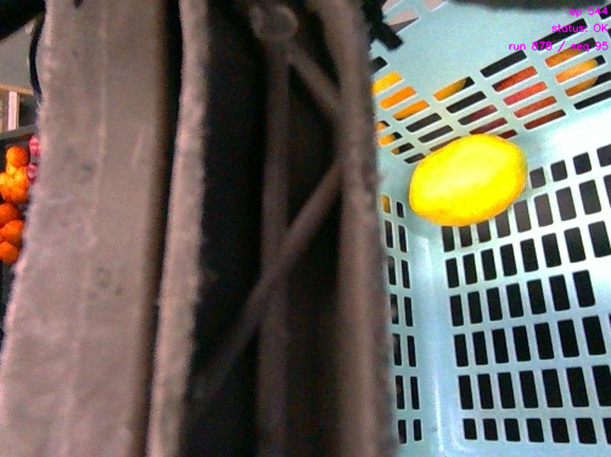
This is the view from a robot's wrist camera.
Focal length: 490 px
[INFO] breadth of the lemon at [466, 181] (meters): 0.079
